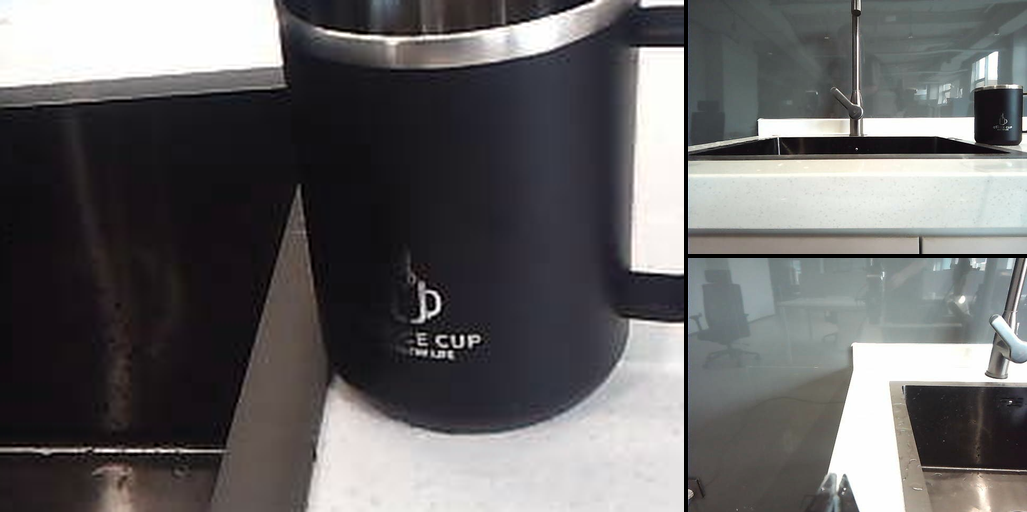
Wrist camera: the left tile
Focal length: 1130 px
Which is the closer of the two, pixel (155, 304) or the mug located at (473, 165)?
the mug located at (473, 165)
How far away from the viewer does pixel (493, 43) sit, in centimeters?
24.2 cm
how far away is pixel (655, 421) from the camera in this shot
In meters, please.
0.297 m
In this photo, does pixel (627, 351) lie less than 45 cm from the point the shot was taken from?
yes
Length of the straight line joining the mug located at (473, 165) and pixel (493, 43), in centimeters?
2.8 cm
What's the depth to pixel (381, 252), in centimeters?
27.6 cm
